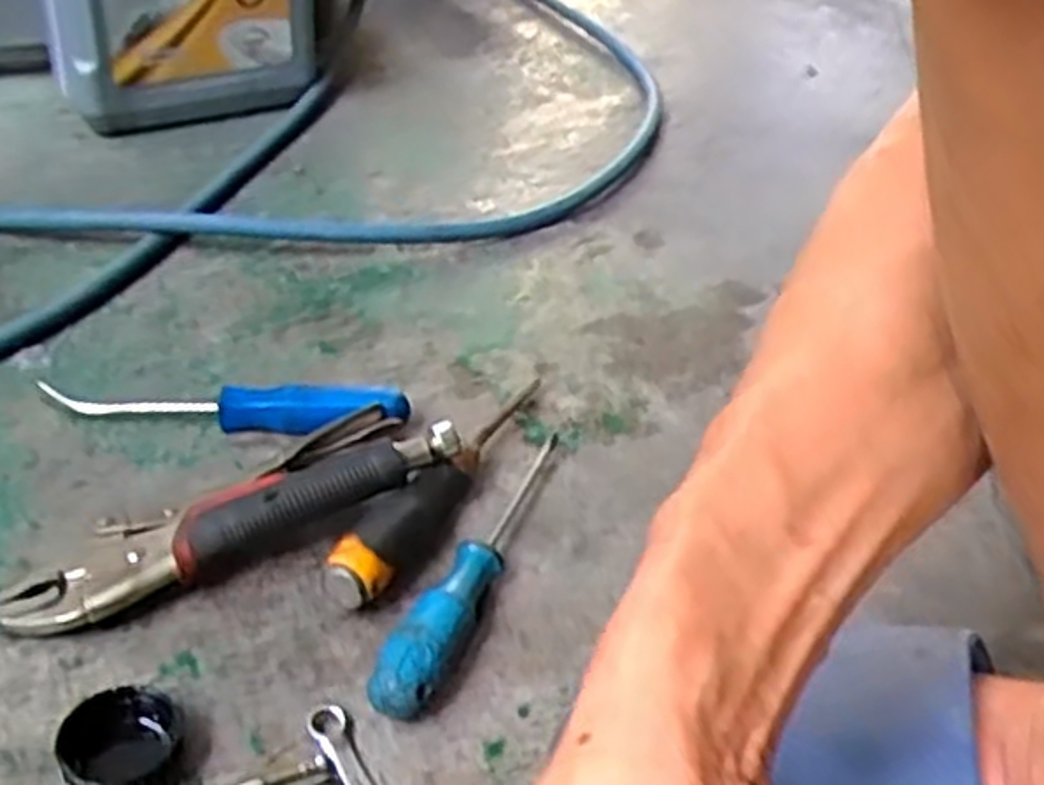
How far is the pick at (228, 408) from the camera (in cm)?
60.1
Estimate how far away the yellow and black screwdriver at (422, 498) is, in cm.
56.7
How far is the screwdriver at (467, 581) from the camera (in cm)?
52.3
